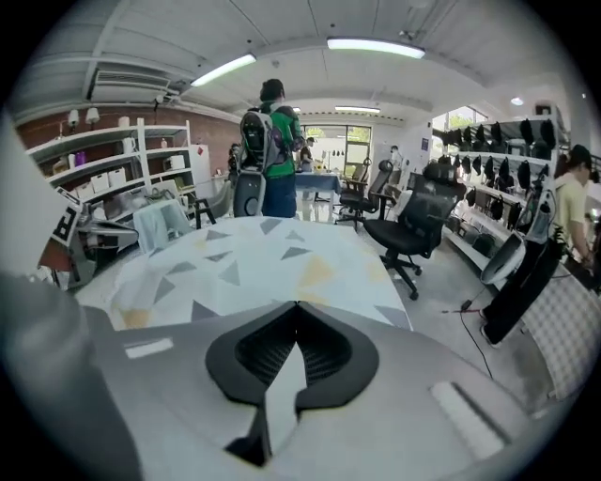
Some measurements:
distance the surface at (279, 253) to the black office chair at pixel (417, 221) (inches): 53.0
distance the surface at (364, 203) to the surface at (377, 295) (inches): 72.7
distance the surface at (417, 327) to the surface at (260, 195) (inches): 60.1
